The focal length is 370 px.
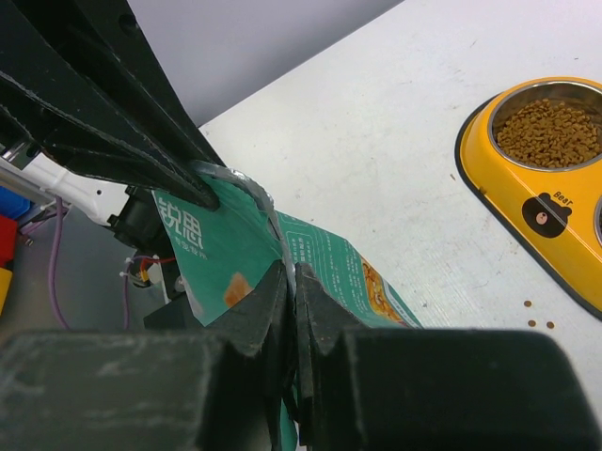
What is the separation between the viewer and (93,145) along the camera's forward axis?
0.545ft

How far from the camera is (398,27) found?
2.249 ft

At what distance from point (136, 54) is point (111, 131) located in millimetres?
32

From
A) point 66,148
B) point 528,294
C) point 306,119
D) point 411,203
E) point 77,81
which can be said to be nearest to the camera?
point 77,81

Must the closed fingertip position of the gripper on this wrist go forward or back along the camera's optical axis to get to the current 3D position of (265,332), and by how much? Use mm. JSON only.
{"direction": "back", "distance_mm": 71}

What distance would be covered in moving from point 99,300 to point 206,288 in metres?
0.489

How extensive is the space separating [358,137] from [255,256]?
464 millimetres

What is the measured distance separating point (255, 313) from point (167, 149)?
0.348 ft

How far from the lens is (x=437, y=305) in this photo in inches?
17.48

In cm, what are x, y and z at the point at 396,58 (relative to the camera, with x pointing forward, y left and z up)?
(65.2, -17.3, 29.3)

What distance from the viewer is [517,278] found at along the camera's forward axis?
1.393 ft

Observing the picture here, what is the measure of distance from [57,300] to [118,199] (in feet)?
1.069

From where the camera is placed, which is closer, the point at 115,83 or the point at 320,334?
the point at 320,334

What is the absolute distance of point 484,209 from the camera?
47.5 cm

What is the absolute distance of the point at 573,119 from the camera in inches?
18.39

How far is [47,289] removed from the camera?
0.713 m

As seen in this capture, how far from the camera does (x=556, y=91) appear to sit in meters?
0.473

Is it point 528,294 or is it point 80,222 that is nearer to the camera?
point 528,294

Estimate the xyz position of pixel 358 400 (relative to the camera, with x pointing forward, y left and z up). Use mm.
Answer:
(33, -5, -16)

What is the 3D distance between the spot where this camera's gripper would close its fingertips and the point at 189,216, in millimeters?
100

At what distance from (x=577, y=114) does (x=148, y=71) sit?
20.84 inches

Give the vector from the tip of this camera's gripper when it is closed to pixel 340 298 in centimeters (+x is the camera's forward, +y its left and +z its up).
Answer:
(13.0, -3.4, -3.7)

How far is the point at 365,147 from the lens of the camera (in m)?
0.591

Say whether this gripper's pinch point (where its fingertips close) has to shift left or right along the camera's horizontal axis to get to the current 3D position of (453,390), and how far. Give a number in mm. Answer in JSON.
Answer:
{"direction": "right", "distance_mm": 16}

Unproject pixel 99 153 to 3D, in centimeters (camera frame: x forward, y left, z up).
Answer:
(16.9, 9.2, 3.3)

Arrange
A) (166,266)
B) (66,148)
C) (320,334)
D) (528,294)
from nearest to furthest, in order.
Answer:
(320,334), (66,148), (528,294), (166,266)

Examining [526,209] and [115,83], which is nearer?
[115,83]
